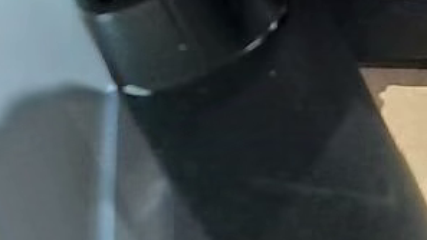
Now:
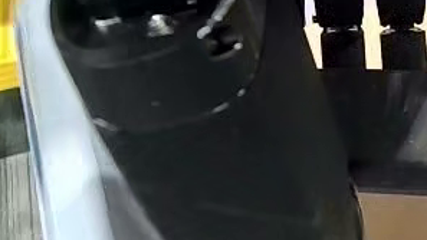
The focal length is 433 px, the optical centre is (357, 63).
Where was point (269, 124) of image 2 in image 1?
on the gripper
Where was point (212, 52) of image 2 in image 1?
on the gripper
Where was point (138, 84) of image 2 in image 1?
on the gripper
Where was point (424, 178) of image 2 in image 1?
moved
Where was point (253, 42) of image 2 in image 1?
on the gripper
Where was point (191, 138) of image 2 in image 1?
on the gripper
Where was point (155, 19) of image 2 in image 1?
moved
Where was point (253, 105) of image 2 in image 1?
on the gripper
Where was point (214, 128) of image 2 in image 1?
on the gripper
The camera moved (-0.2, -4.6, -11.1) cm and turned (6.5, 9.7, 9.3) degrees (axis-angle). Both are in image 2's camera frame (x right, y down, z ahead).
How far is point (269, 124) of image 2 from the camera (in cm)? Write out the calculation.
Match in image 1: it moves with the camera, so can't triangulate
Depth by eye: about 6.5 cm
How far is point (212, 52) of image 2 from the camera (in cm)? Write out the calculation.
Match in image 1: it moves with the camera, so can't triangulate
Depth by eye: about 5.8 cm
